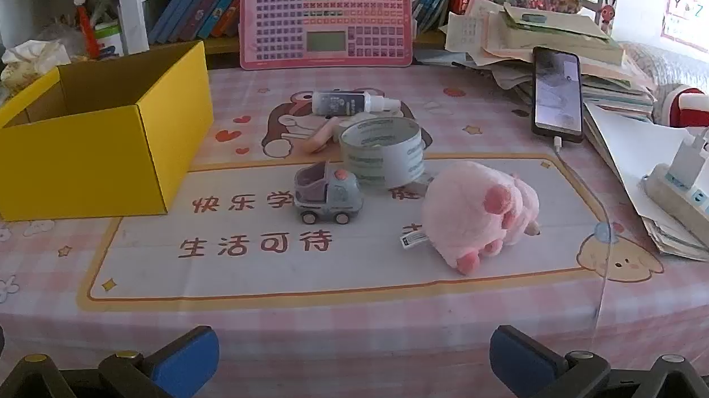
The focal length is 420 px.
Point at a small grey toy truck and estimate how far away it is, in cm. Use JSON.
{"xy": [328, 195], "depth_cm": 37.1}
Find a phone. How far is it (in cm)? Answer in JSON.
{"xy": [559, 91], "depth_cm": 52.8}
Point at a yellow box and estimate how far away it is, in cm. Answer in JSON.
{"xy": [84, 170], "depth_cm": 35.2}
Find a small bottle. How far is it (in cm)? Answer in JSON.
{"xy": [353, 104], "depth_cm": 54.5}
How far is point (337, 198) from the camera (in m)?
0.371
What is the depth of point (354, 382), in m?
0.327
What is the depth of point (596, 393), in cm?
7.4
